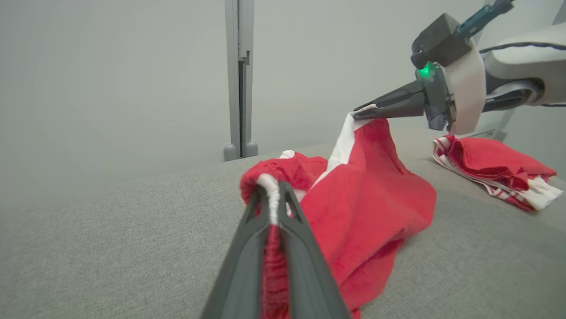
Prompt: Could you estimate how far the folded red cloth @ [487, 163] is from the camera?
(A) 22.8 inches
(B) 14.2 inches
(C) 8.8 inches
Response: (B) 14.2 inches

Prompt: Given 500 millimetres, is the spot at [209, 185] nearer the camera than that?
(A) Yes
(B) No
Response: (A) Yes

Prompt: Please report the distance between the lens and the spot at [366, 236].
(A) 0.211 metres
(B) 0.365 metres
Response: (A) 0.211 metres

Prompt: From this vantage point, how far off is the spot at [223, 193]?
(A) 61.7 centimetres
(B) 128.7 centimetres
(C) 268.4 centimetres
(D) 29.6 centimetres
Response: (D) 29.6 centimetres

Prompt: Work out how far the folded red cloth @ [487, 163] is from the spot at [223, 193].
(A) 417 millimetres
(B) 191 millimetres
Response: (A) 417 millimetres

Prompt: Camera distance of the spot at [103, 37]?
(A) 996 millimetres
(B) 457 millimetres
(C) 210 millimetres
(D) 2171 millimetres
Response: (B) 457 millimetres

